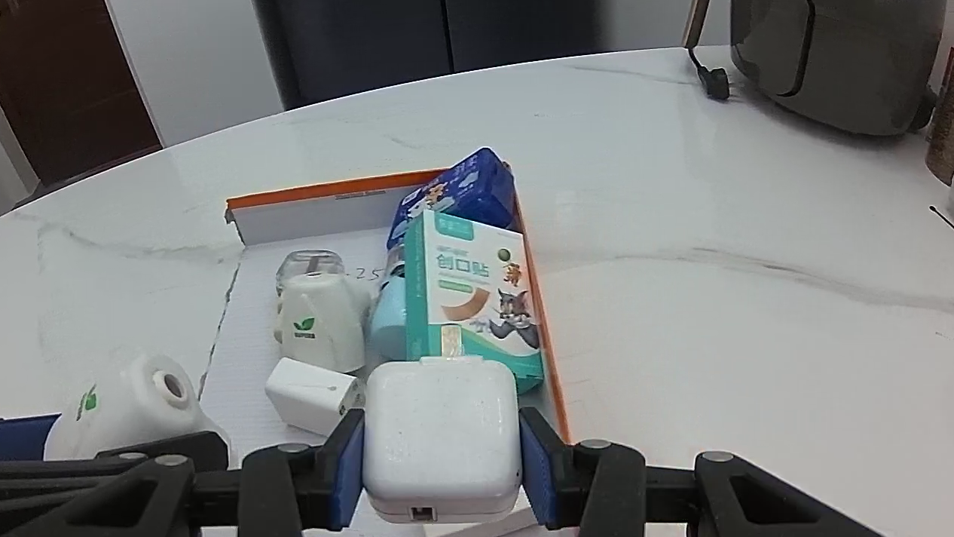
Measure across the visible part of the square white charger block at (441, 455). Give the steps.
Real size ≈ 4.0 cm
Opposite edges: (441, 357), (441, 523)
Size in the image = 523 - 357 = 166 px
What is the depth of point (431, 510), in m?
0.119
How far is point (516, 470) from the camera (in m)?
0.119
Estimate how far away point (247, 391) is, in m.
0.352
